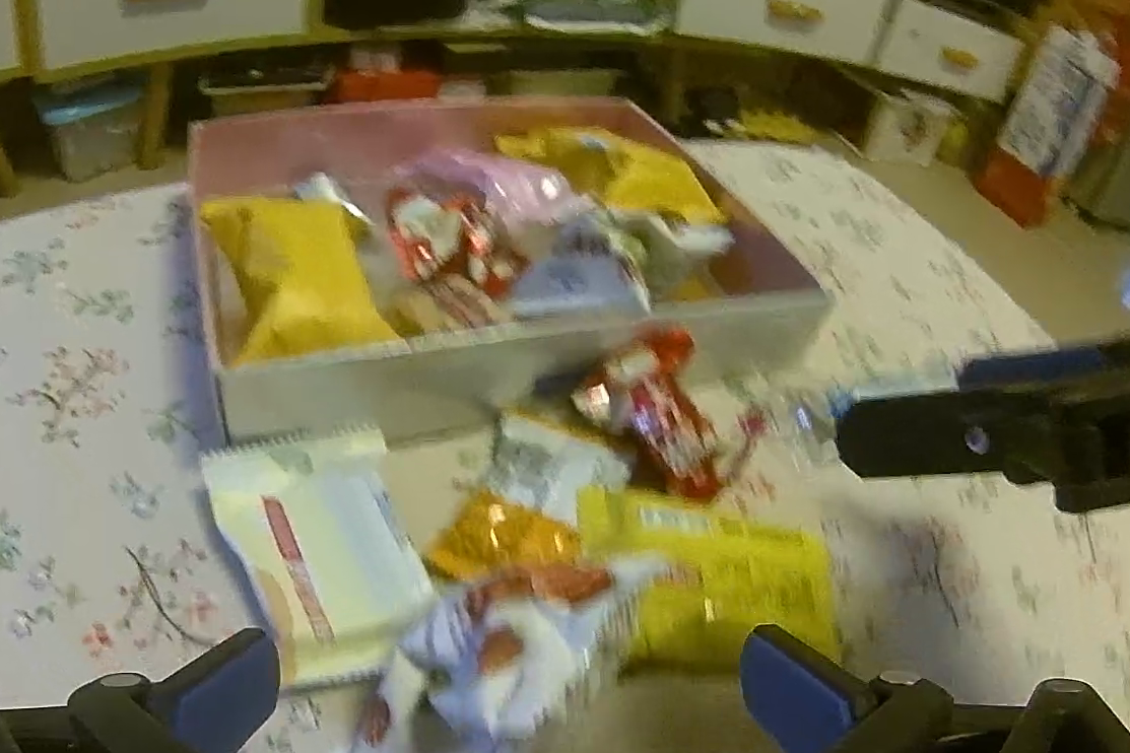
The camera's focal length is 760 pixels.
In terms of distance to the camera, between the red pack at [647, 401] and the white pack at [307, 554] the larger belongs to the red pack.
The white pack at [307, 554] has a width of 4.9 centimetres.
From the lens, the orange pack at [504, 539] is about 24.1 centimetres away.
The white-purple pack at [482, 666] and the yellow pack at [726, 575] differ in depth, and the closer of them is the white-purple pack.
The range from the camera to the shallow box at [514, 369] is 26.4 centimetres.
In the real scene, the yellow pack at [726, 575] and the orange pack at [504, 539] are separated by 7.1 centimetres, point to point.
